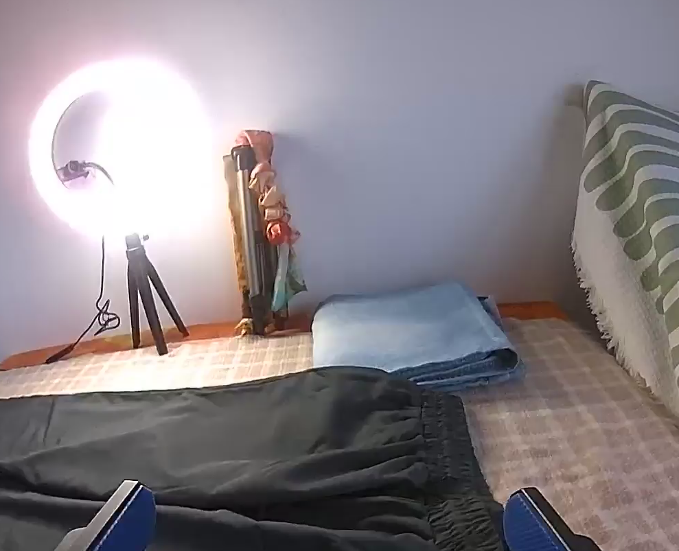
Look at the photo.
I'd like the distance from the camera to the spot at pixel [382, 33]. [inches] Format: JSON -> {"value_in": 23.3}
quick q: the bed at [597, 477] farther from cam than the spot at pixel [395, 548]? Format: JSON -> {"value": true}
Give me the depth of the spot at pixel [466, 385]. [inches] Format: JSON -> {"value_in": 18.6}
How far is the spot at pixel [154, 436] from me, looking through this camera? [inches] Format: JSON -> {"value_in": 16.0}
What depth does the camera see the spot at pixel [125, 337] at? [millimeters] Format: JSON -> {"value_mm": 690}
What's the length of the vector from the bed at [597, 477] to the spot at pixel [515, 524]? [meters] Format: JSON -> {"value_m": 0.333}
